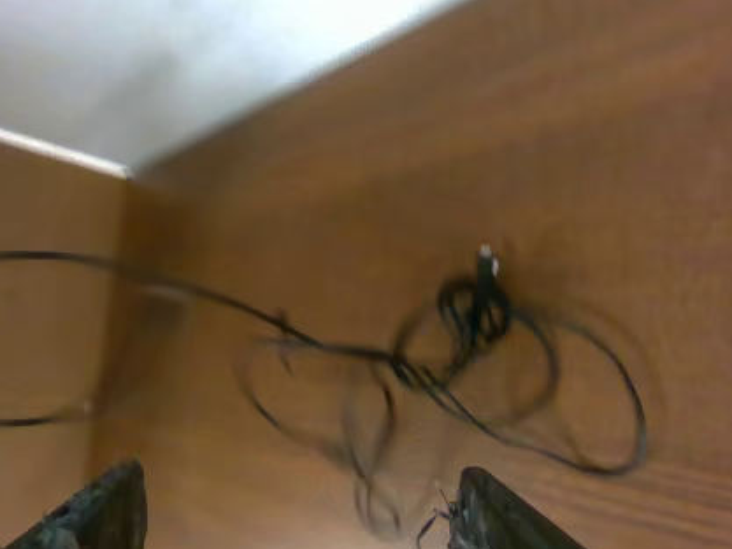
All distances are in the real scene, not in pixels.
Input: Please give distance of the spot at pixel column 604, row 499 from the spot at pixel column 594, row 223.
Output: Approximately 17.9 centimetres.
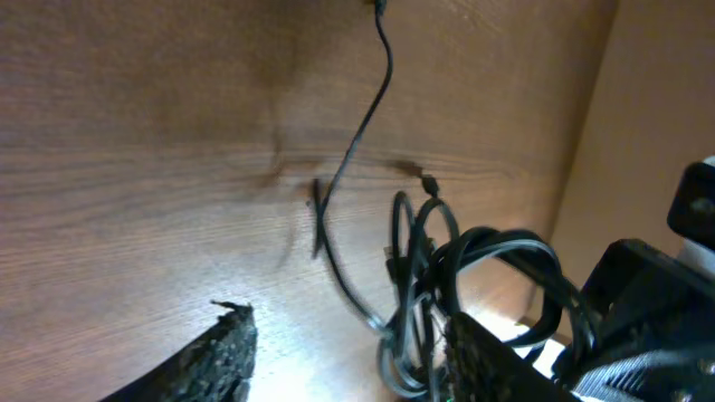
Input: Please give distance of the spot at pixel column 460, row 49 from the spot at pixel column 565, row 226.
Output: Approximately 70.7 centimetres.
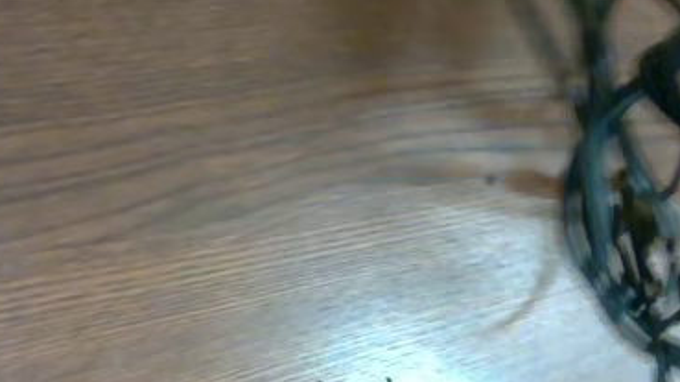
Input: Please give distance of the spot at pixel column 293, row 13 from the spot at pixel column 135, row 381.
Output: Approximately 12.6 centimetres.
